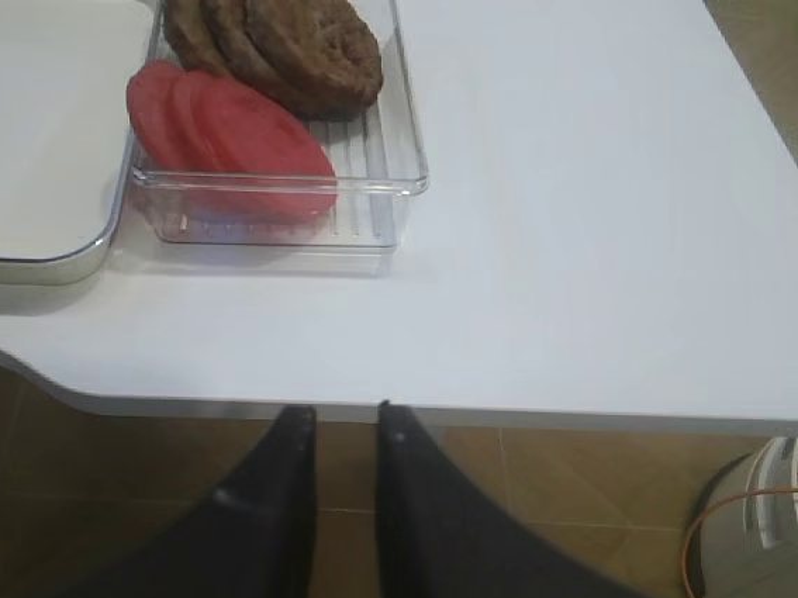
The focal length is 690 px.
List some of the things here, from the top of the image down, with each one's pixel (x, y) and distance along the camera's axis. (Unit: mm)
1. brown meat patty: [225, 20], 362 mm
2. brown meat patty: [186, 31], 358 mm
3. brown meat patty: [323, 48], 383 mm
4. red tomato slice: [148, 93], 314 mm
5. red tomato slice: [249, 132], 332 mm
6. clear plastic container: [377, 158], 394 mm

